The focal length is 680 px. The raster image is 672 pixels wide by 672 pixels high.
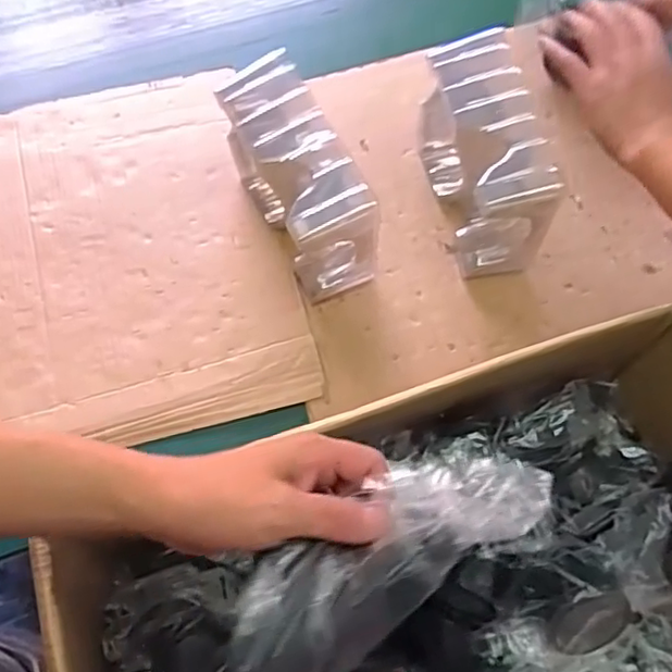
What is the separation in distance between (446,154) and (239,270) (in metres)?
0.233

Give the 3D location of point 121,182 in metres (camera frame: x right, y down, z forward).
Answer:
(-0.213, -0.152, 0.674)

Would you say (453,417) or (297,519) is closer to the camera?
(297,519)

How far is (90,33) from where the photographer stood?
75.8 centimetres

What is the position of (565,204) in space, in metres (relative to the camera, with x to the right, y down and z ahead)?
(0.224, -0.127, 0.676)

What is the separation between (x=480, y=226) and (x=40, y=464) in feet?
1.447

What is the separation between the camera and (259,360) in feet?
2.006

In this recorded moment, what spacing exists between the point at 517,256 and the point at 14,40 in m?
0.583

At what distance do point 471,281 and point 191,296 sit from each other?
266mm

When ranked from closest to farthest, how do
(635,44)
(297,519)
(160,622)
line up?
(297,519) → (160,622) → (635,44)

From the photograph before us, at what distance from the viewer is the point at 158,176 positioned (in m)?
0.675

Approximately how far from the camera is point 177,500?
0.316 meters

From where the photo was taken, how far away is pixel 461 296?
653mm

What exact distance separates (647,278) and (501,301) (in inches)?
5.45

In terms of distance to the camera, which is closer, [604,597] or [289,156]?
[604,597]

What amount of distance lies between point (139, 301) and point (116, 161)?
0.511ft

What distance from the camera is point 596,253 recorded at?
26.22 inches

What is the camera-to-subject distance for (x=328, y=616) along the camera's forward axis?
0.302 meters

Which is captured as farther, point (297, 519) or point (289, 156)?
point (289, 156)

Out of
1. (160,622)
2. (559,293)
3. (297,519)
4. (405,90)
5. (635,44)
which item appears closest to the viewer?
(297,519)

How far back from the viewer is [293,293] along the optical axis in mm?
637

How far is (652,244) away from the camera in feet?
2.175

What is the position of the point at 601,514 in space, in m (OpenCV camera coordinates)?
(0.203, 0.137, 0.518)
